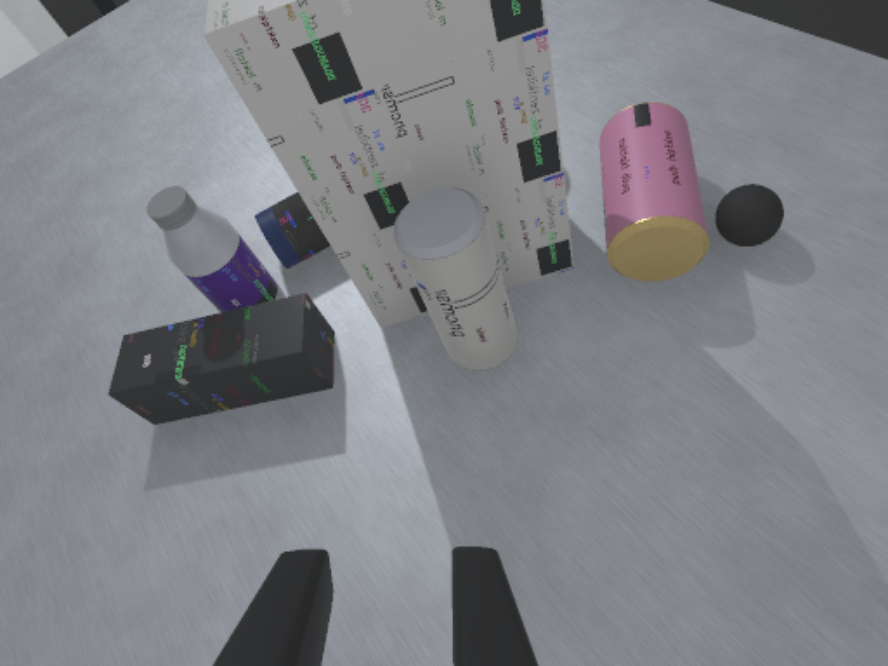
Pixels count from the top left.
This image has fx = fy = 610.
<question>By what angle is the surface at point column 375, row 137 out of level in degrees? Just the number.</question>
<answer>90</answer>
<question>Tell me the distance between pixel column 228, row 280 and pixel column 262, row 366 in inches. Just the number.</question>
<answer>3</answer>
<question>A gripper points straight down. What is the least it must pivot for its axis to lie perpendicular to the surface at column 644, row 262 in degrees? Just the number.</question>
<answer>90</answer>
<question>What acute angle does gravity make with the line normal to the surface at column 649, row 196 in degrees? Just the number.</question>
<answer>7</answer>
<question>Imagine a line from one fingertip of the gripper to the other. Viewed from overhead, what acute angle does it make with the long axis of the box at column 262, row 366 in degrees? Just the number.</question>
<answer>4</answer>
